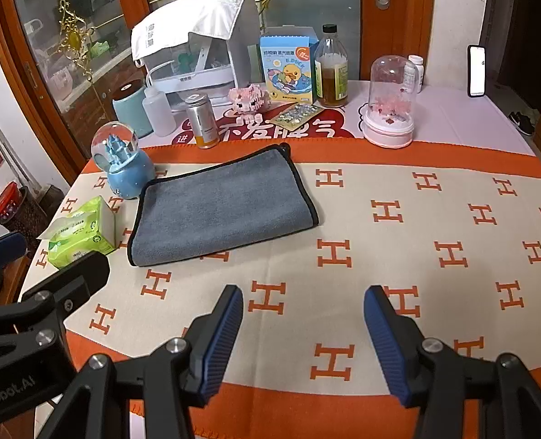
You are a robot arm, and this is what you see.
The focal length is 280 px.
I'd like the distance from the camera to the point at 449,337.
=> 10.5 inches
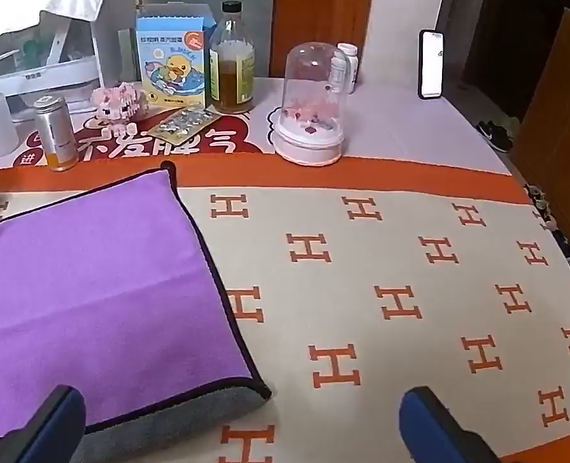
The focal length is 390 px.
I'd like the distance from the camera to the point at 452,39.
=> 108.7 inches
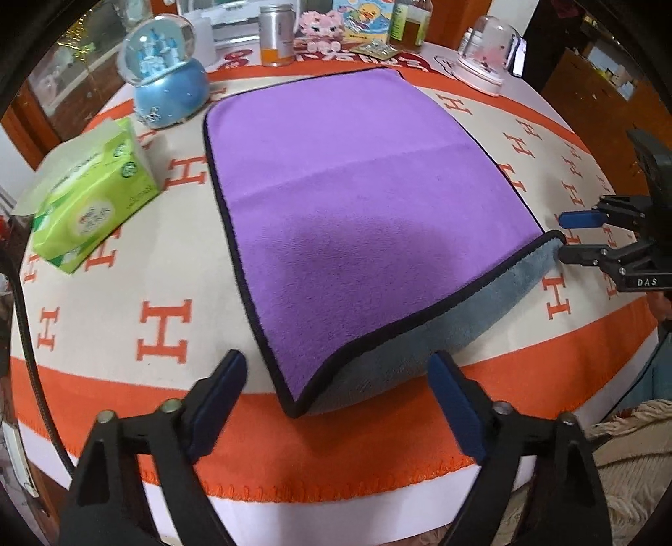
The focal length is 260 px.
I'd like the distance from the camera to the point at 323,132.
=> 8.5 inches
